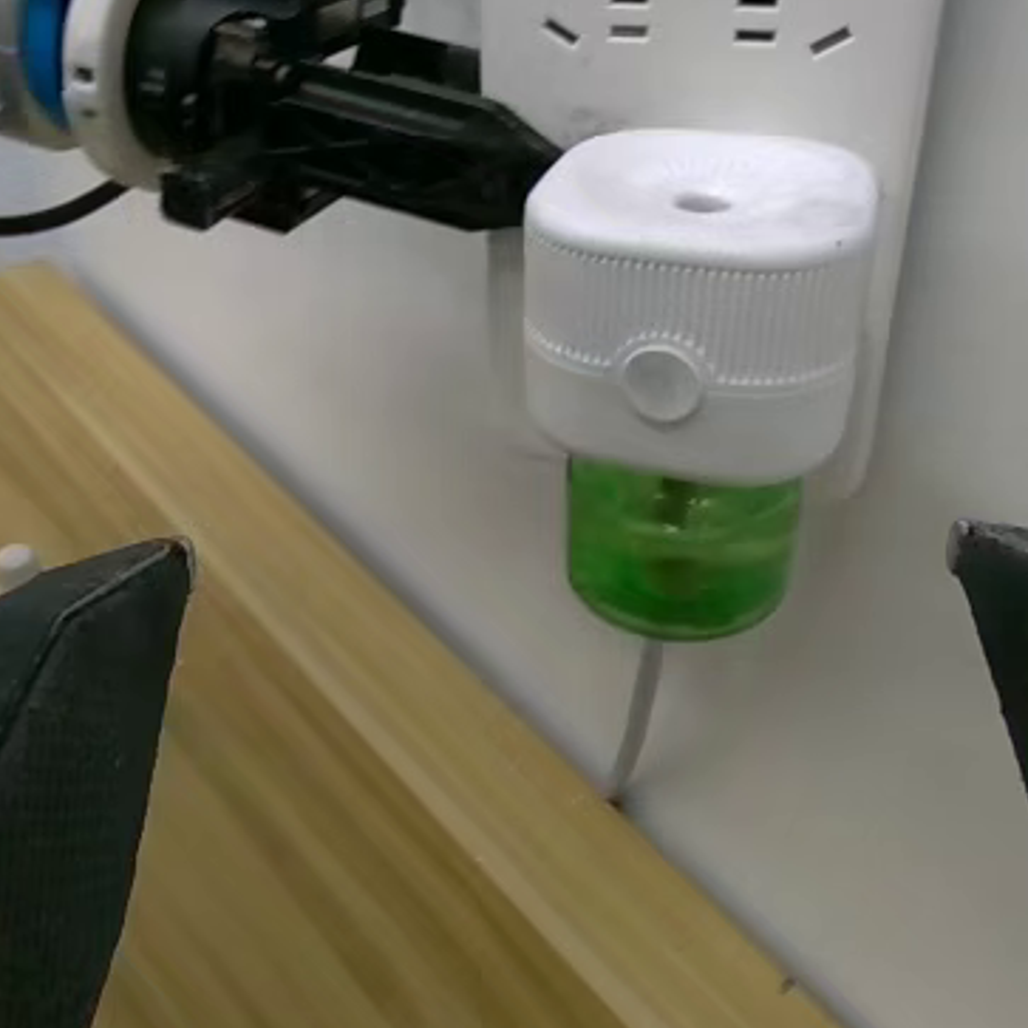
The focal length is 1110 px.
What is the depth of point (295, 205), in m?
0.26
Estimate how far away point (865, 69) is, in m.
0.20
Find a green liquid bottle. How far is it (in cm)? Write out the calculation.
Location: (655, 587)
Edges: (570, 544), (787, 566)
Size in pixels = sqrt((787 - 570)^2 + (566 - 544)^2) = 218 px
True size ≈ 4.4 cm
Depth = focal length * true size / size in pixels = 1110 * 4.4 / 218 = 22.4 cm
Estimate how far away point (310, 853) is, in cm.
37.7
